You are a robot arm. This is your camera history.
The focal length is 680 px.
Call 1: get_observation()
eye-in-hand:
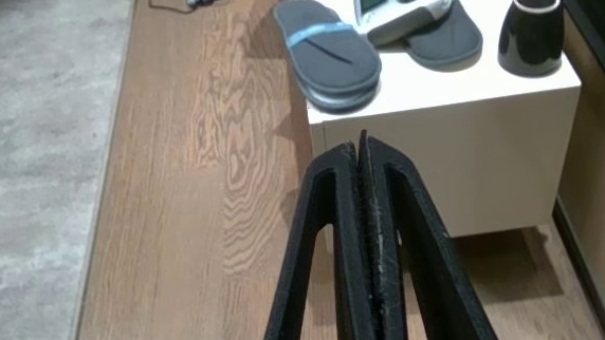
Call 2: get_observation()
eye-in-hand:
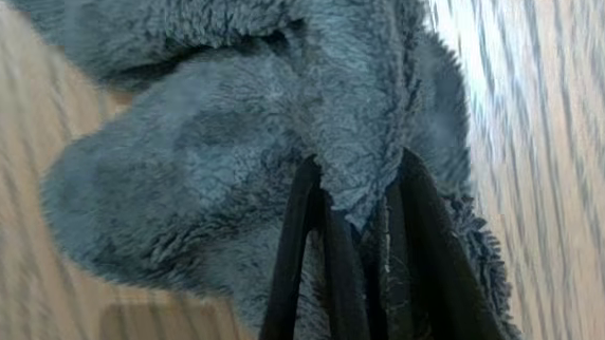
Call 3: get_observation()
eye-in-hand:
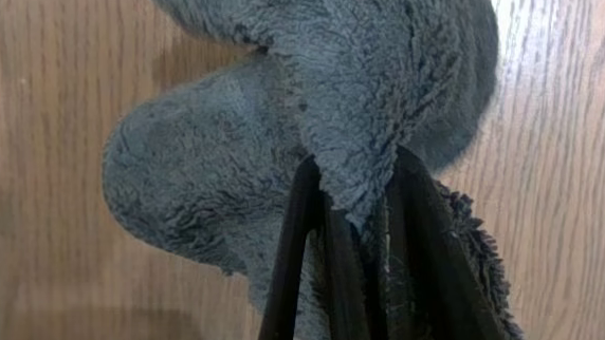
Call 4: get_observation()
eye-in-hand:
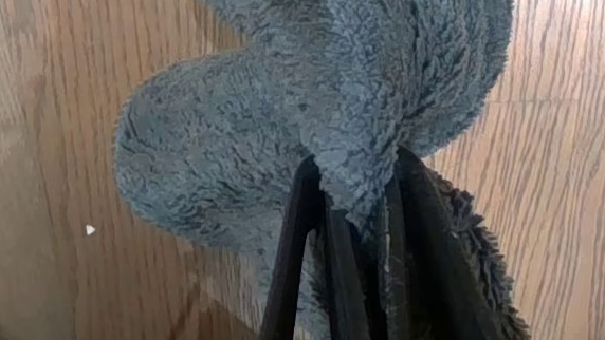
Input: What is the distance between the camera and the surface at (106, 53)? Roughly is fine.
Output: Around 0.4 metres
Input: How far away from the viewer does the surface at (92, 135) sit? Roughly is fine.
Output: Around 0.5 metres
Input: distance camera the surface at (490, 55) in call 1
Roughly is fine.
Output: Around 1.0 metres
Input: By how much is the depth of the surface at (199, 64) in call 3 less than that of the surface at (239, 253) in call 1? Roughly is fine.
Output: 0.9 metres
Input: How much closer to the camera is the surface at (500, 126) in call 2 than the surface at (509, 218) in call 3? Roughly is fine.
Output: 0.3 metres
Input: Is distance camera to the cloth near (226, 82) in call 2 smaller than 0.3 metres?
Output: Yep
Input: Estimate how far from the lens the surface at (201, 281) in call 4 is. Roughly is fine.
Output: Around 0.5 metres
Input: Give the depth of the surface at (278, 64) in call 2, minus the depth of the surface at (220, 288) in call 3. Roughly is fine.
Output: -0.3 metres
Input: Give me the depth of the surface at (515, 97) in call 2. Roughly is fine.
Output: Around 0.2 metres
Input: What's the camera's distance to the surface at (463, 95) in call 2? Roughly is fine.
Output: Around 0.2 metres
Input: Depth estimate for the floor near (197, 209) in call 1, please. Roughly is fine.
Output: Around 1.4 metres
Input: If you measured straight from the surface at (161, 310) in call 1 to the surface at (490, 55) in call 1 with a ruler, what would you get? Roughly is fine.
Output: Around 0.7 metres
